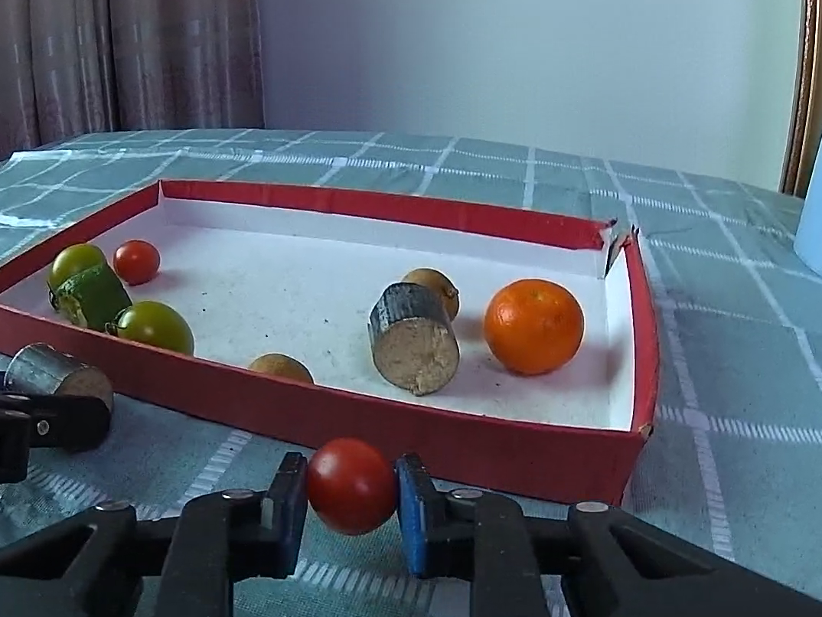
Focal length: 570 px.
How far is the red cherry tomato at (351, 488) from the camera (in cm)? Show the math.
Physical size ≈ 2.3 cm
Edge pixels: (351, 438), (351, 535)
Size in the image = 535 - 438 = 97 px
Depth = focal length × physical size / size in the image = 570 × 2.3 / 97 = 13.5 cm
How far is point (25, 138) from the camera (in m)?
0.903
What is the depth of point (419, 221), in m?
0.345
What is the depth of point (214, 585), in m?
0.067
